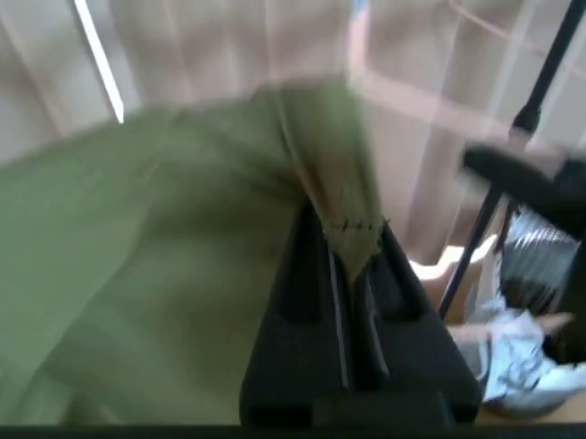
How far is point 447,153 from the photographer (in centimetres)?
93.4

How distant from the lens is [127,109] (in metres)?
0.643

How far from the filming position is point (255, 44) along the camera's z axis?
2.107ft

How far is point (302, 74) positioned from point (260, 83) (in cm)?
7.6

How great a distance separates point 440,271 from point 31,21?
4.021ft

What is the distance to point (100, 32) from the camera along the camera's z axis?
1.844ft

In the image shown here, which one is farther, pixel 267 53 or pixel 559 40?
pixel 267 53

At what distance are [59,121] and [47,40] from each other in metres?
0.144

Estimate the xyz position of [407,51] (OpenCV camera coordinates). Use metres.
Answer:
(0.212, -0.311, 0.721)

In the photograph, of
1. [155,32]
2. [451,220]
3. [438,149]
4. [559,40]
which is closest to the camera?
[559,40]

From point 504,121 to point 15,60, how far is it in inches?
38.02

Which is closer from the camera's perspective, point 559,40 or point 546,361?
point 559,40

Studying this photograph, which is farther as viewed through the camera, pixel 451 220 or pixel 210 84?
pixel 451 220

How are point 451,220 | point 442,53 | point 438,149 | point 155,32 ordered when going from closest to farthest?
1. point 155,32
2. point 442,53
3. point 438,149
4. point 451,220

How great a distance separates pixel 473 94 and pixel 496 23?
14.4 centimetres

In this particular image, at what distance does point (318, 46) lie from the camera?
66.6 centimetres

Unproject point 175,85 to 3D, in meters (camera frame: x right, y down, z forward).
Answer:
(-0.196, -0.225, 0.670)

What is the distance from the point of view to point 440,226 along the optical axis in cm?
113.6

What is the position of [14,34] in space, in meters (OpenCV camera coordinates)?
(-0.401, -0.267, 0.580)

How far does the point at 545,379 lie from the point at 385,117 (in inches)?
22.30

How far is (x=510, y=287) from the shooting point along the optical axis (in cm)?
113.6

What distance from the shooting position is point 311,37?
653 millimetres

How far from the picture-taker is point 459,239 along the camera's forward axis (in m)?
1.217
